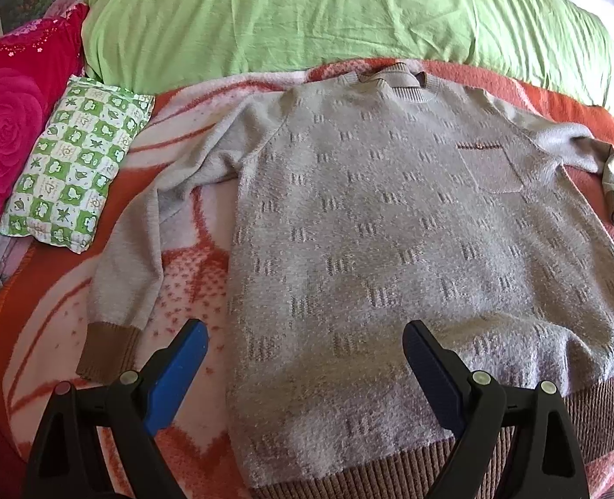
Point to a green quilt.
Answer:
[331, 9]

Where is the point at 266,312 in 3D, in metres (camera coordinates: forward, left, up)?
(0.188, 0.029, -0.046)

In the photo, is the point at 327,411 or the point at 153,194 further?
the point at 153,194

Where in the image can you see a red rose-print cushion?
[2, 125]

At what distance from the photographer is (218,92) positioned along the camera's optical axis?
0.444 metres

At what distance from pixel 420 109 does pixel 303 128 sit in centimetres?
17.6

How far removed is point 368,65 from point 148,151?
0.434 meters

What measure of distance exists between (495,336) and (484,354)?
16 mm

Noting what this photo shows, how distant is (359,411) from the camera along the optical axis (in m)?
0.145

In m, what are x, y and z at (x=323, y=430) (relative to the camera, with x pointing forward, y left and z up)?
(0.141, -0.011, -0.114)

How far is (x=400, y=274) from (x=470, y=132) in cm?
26.2

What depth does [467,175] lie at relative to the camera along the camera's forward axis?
258 mm

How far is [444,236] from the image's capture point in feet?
0.705

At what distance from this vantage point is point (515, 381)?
136 millimetres

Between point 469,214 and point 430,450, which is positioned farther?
point 469,214

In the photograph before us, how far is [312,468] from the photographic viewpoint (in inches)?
5.02

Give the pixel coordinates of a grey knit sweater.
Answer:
[396, 225]

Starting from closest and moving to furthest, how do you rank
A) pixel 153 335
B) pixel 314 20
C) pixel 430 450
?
pixel 430 450
pixel 153 335
pixel 314 20

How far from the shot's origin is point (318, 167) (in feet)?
0.876

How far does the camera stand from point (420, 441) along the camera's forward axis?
0.429 feet
